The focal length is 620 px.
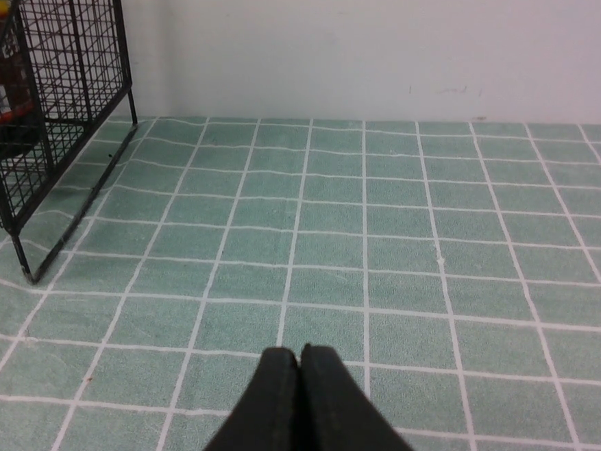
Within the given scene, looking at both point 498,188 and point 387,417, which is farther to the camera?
point 498,188

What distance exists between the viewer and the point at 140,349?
33.6 cm

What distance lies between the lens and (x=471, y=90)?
1.876 feet

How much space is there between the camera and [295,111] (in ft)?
1.94

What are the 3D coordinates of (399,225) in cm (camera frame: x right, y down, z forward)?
(6.9, 0.0, 44.0)

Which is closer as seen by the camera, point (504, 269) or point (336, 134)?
point (504, 269)

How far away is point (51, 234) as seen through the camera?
42.5 centimetres

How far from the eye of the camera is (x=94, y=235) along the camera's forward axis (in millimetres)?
426

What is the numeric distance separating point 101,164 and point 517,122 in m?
0.38

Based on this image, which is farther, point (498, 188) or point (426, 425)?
point (498, 188)

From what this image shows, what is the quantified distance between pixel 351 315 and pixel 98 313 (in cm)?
14.8

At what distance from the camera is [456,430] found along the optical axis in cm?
29.6

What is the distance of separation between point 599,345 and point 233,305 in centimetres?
20.4

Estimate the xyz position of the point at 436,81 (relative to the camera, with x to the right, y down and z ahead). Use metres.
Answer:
(0.122, -0.129, 0.568)

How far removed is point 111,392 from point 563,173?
383 mm

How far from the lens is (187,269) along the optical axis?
1.298 ft

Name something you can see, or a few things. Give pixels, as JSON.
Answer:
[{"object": "rack", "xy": [53, 112]}]

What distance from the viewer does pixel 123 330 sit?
0.35m
